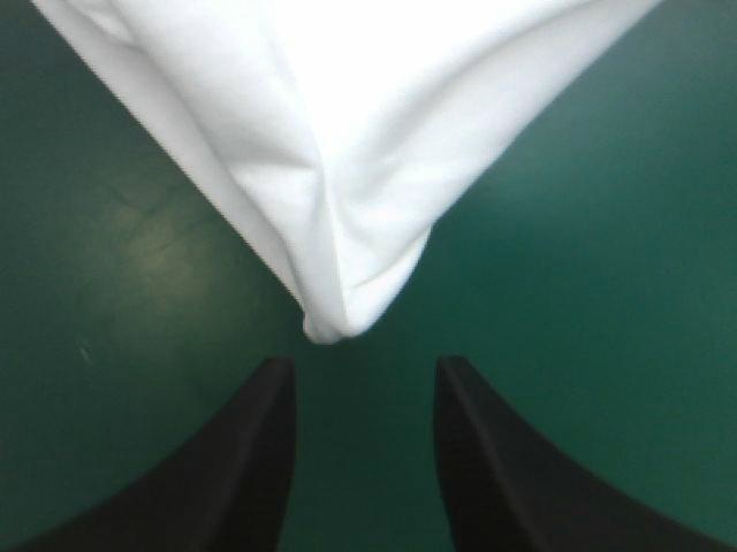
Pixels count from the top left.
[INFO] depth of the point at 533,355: 16.1 cm.
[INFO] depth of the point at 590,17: 13.1 cm.
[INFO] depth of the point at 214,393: 16.5 cm.
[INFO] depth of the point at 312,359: 16.2 cm.
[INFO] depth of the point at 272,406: 9.4 cm.
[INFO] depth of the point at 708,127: 14.2 cm.
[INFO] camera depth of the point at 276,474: 10.0 cm.
